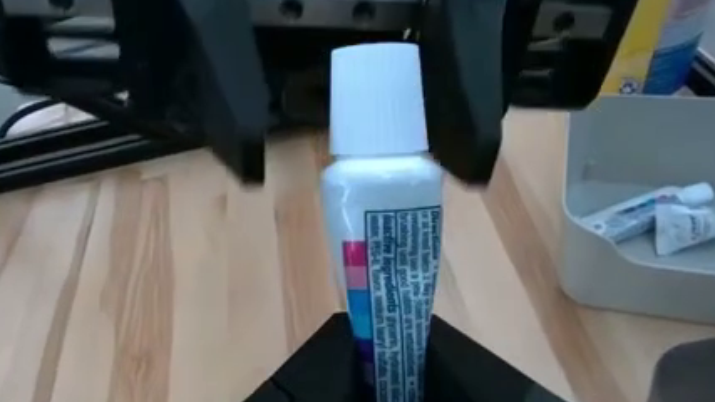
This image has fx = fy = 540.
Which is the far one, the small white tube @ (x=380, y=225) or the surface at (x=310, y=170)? The surface at (x=310, y=170).
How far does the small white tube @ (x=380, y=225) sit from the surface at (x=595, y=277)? About 30.9 centimetres.
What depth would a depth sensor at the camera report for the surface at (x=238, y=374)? About 37.4 centimetres.
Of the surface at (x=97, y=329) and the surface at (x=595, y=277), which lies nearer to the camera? The surface at (x=595, y=277).
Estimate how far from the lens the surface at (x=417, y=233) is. About 8.8 centimetres.
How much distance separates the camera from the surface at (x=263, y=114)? About 8.7 centimetres.
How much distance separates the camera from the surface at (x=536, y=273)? About 40.4 centimetres.
